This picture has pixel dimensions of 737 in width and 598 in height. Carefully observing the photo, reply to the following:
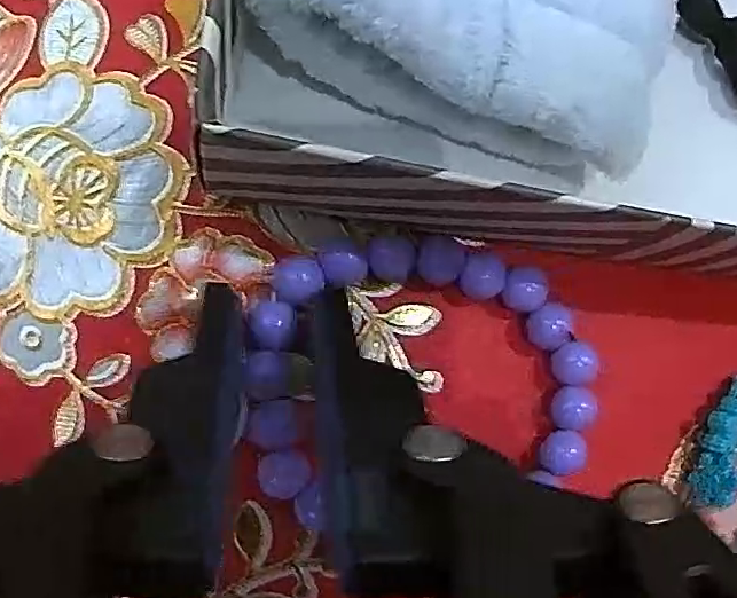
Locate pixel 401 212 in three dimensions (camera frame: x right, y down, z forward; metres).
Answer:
(0.006, -0.015, 0.122)

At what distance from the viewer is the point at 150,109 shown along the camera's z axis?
134 mm

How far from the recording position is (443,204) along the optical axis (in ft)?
0.379

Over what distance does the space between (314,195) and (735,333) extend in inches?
4.10

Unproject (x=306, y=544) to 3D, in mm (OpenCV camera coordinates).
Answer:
(-10, 47, 128)

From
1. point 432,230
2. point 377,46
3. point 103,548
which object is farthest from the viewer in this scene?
point 432,230

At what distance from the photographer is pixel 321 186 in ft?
0.373

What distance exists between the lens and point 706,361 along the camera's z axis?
14.8cm

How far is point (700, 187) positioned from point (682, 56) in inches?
1.32

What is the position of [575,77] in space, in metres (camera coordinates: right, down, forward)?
(0.037, -0.036, 0.114)

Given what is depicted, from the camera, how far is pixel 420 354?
0.448 feet

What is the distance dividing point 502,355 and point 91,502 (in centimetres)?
8.8

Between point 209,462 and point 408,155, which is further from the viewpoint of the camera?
point 408,155

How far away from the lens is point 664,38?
0.396 feet

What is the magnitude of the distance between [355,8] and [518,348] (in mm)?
73

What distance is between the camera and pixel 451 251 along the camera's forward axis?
134 millimetres

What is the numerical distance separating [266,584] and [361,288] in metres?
0.060

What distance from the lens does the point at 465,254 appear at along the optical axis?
0.135m

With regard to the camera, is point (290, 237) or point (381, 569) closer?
point (381, 569)

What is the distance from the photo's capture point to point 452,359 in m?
0.137

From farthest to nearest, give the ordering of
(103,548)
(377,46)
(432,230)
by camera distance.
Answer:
1. (432,230)
2. (377,46)
3. (103,548)

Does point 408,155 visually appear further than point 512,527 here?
Yes
